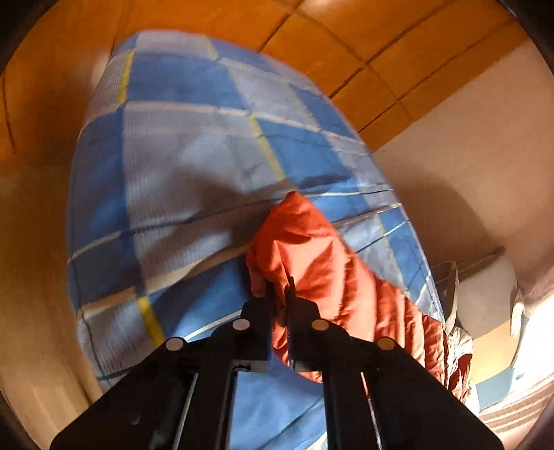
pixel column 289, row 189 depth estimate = 208 millimeters
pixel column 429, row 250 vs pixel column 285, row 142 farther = Pixel column 429, row 250
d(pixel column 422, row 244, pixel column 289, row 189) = 1324 millimeters
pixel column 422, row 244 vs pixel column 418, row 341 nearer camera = Pixel column 418, row 341
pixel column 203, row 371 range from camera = 52 millimeters
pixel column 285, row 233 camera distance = 136 millimeters
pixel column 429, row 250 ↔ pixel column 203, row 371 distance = 1453 millimeters
